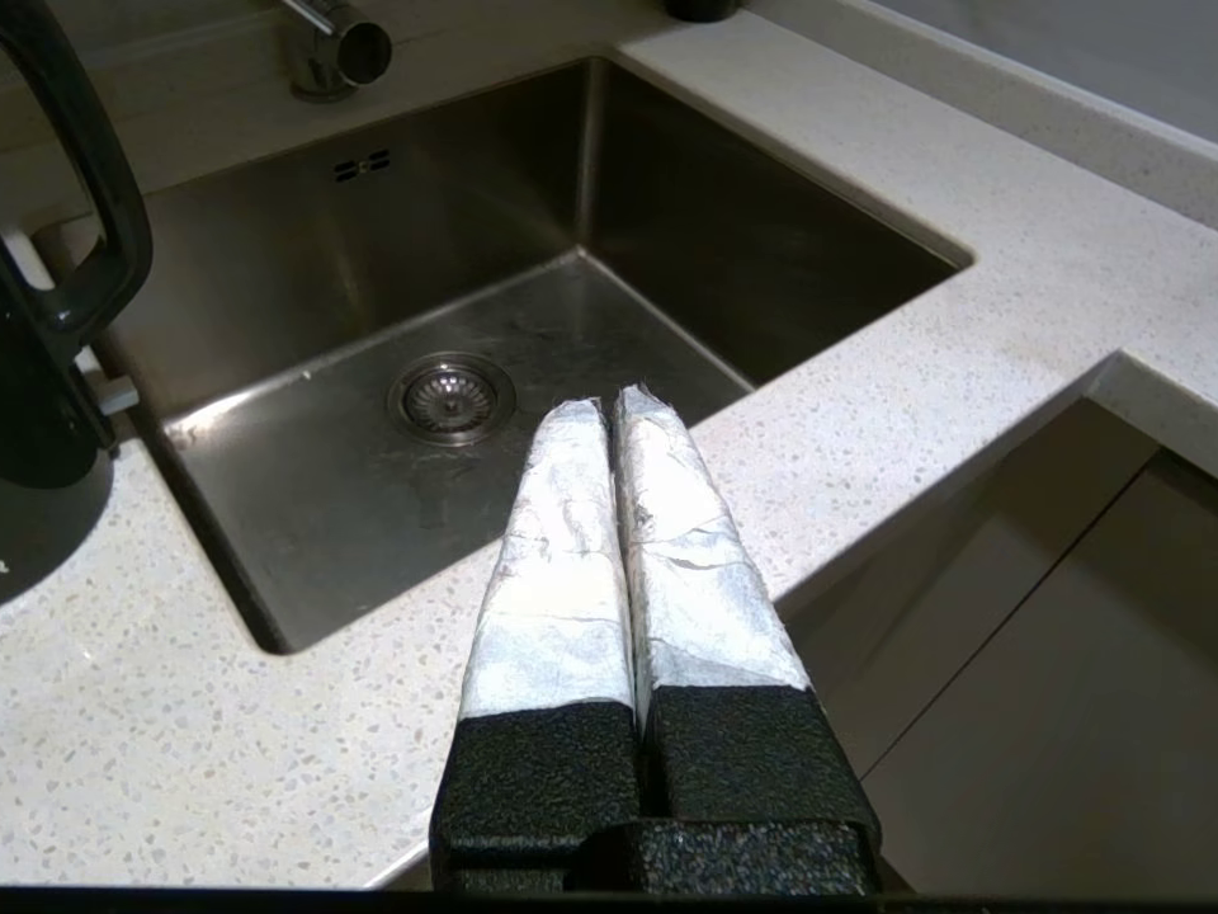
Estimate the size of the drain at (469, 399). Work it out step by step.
Real size ≈ 11.4 cm
Edge pixels: (387, 399), (514, 399)
Apparent size = 514 - 387 = 127 px
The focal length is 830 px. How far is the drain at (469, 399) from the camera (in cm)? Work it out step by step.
Distance = focal length · real size / apparent size = 830 · 11.4 / 127 = 74.5 cm
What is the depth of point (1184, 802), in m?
0.619
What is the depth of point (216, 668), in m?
0.338
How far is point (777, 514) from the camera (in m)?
0.393
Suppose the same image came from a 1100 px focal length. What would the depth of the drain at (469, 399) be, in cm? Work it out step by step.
Distance = focal length · real size / apparent size = 1100 · 11.4 / 127 = 98.7 cm
